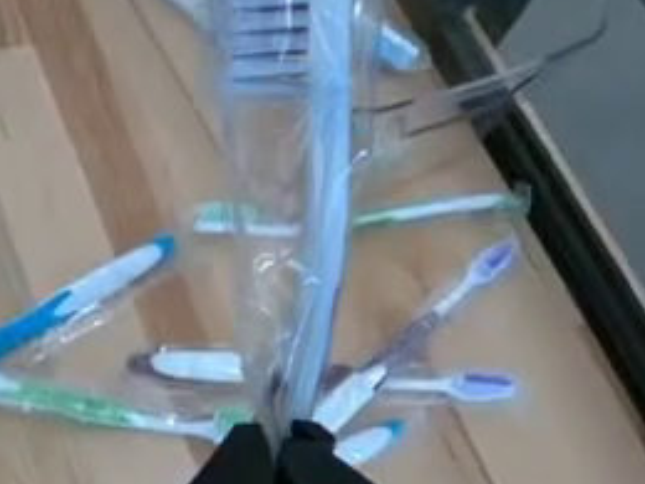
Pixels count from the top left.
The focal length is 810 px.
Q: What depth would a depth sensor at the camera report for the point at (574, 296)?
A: 17.9 inches, roughly.
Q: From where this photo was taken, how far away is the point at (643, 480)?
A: The point at (643, 480) sits about 16.3 inches away.
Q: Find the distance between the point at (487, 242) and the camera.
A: Roughly 17.9 inches.
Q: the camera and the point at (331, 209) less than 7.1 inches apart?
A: yes
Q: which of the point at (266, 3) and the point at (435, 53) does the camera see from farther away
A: The more distant is the point at (435, 53).
